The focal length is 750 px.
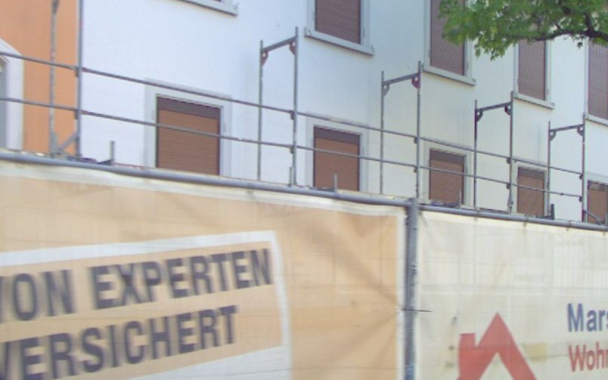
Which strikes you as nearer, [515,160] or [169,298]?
[169,298]

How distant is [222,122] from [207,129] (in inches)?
62.3

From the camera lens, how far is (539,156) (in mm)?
15964

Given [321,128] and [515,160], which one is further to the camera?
[515,160]

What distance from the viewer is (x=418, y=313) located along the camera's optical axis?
4350 mm

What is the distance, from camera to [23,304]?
273 cm

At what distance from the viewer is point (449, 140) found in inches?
485

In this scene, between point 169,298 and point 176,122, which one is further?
point 176,122

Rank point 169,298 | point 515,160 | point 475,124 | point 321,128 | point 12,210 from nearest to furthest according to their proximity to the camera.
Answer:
point 12,210
point 169,298
point 321,128
point 515,160
point 475,124

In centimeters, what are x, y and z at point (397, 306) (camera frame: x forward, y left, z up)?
(424, -53, -63)

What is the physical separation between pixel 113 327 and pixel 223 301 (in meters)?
0.58

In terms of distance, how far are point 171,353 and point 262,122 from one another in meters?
7.78

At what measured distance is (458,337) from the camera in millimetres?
4597

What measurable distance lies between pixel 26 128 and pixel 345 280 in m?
5.98

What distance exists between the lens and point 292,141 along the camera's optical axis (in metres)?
11.5

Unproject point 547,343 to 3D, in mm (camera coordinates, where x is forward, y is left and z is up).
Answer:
(5192, -1670, -1018)

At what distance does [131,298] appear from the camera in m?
3.05

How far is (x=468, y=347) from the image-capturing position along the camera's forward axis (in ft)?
15.3

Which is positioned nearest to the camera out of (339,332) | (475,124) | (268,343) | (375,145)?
(268,343)

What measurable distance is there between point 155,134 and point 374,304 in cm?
633

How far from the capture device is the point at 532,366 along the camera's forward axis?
5.06 meters

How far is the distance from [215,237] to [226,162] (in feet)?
23.8

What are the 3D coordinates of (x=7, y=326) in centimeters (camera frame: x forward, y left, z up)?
(270, 111, -49)
